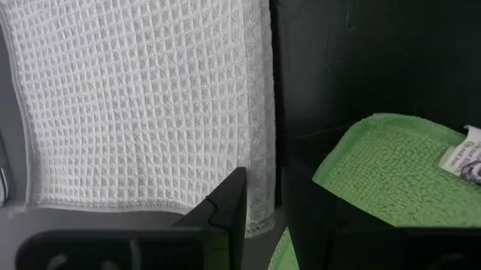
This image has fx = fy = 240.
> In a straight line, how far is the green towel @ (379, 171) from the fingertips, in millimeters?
About 50 millimeters
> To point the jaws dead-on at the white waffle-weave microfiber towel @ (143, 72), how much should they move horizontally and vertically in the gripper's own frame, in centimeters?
6.8 centimeters to the left, then 4.3 centimeters up
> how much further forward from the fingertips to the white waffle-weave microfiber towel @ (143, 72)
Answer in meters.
About 0.050 meters
